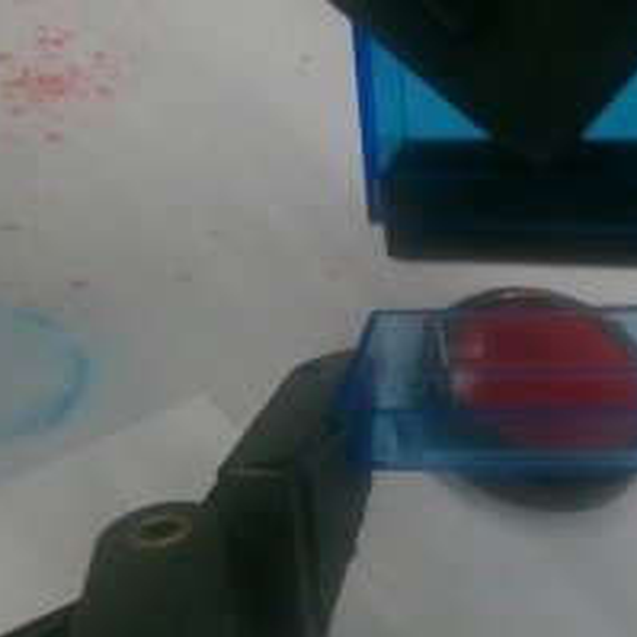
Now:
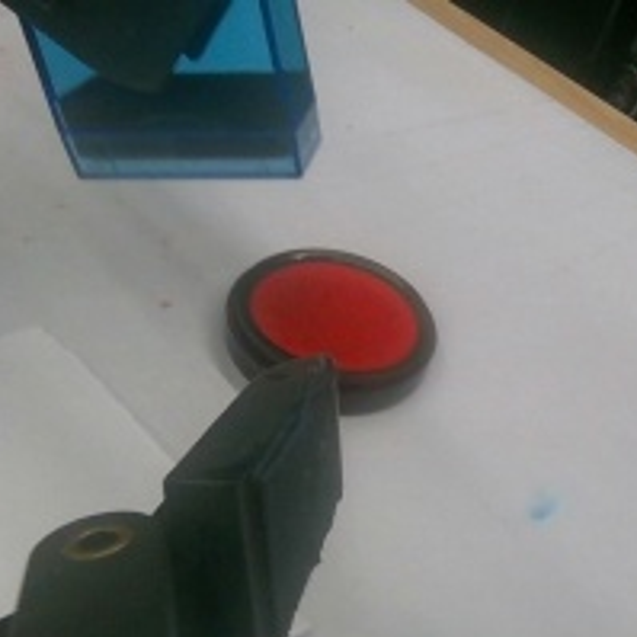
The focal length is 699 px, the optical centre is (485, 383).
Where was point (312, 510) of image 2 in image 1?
on the gripper
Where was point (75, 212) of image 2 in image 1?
[232, 241]
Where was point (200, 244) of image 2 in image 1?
[373, 278]
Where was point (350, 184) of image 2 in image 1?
hidden
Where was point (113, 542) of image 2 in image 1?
on the gripper
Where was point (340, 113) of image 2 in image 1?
hidden
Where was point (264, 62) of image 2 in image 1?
moved
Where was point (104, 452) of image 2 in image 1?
hidden
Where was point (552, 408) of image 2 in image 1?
out of view
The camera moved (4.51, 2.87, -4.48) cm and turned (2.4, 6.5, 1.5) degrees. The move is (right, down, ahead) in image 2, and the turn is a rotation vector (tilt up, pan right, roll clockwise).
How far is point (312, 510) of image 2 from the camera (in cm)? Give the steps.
Match in image 1: it moves with the camera, so can't triangulate
Depth ≈ 8.6 cm
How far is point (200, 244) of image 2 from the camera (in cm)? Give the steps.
Match in image 1: (373, 278)
Lens distortion: small
With the camera's turn undone = (373, 278) rotated by (-2.4, -6.5, -1.5) degrees = (288, 310)
Disparity in x = 288 - 200 = 88 px
Pixels from centre = 288 - 485 = -197 px
Depth = (focal length * move right - pixels from centre * move ahead) / disparity = (699 * 4.51 - (-197) * (-4.48)) / 88 = (3152.49 - 882.56) / 88 = 2269.93 / 88 = 25.8 cm
